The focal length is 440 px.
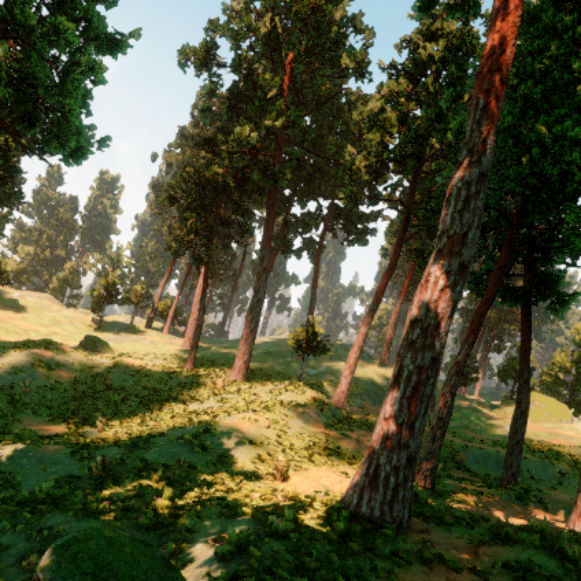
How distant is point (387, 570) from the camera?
826 cm

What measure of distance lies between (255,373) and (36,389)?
17233 millimetres

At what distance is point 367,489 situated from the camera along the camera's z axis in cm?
1021

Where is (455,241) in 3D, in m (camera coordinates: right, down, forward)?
(4.16, -1.20, 11.55)

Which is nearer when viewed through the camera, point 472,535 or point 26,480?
point 472,535

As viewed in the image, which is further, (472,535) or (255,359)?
(255,359)

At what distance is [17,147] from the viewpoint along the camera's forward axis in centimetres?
3108

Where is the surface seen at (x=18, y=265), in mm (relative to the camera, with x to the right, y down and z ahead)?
(-46600, -4205, 72706)

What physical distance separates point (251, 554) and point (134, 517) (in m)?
4.08

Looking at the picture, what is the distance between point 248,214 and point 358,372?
1891cm

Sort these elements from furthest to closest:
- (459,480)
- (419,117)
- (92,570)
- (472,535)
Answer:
(419,117)
(459,480)
(472,535)
(92,570)

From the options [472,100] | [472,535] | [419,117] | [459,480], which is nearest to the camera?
[472,535]

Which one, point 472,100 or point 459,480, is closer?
point 472,100

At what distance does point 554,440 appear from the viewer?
115 feet

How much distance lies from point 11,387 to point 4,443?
34.2 feet

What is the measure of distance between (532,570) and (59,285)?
73.8m

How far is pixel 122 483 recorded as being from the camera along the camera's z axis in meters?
12.9

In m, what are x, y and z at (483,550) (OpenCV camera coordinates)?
(4.40, 6.00, 9.98)

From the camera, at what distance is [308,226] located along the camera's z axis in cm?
5014

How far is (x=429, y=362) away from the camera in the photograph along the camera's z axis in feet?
36.0

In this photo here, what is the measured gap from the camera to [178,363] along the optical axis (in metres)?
35.9

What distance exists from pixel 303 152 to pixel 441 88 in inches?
691

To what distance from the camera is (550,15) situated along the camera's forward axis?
16812mm
